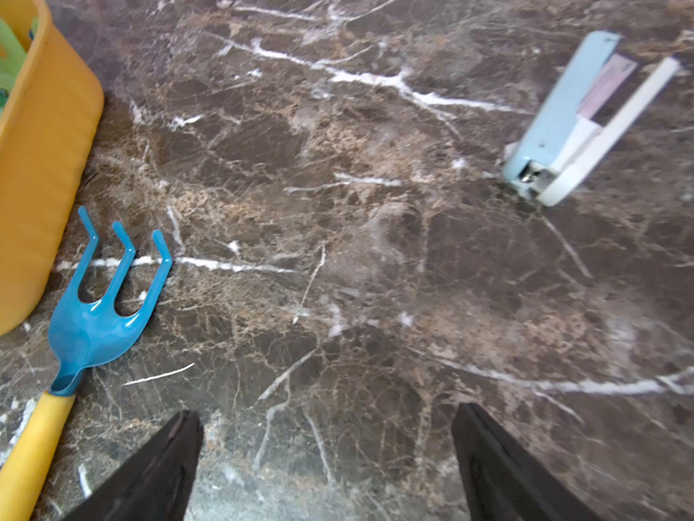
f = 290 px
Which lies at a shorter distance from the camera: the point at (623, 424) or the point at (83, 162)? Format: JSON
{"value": "point at (623, 424)"}
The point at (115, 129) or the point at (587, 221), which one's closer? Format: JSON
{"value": "point at (587, 221)"}
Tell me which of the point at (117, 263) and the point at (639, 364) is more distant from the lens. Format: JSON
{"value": "point at (117, 263)"}
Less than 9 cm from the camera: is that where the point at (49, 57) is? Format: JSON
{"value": false}
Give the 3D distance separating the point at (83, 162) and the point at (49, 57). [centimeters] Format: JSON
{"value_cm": 6.8}
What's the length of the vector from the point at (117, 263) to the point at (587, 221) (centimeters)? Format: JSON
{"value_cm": 32.0}
